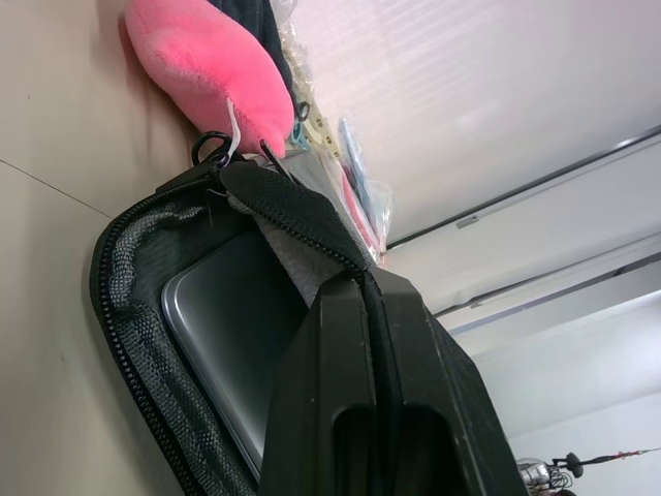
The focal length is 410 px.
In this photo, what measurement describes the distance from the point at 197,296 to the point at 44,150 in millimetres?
69

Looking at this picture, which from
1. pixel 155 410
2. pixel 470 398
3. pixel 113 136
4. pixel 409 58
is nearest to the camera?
pixel 470 398

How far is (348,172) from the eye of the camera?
2.418 feet

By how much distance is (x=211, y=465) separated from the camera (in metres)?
0.113

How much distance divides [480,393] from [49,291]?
11.2 cm

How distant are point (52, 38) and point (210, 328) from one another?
126 mm

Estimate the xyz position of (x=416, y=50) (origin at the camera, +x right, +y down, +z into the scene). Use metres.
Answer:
(0.194, -0.436, 0.877)

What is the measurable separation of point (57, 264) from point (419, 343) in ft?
0.354

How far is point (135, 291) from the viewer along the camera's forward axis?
0.111 metres

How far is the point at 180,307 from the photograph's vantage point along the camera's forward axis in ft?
0.381

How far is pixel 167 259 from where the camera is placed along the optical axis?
12.2 cm

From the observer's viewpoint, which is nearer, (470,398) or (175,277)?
(470,398)

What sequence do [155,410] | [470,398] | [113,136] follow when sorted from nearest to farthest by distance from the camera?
[470,398]
[155,410]
[113,136]

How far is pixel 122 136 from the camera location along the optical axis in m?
0.168

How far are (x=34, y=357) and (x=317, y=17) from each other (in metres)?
0.794

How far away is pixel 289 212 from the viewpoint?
0.096 metres

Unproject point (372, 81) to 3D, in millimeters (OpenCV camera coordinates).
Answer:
(100, -378, 903)

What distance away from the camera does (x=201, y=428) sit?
11.3 centimetres

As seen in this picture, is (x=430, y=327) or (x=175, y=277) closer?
(x=430, y=327)

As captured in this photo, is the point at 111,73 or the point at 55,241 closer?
the point at 55,241

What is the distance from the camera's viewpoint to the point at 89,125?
0.152 metres

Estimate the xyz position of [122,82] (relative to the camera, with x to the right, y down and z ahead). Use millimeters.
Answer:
(-93, -77, 183)
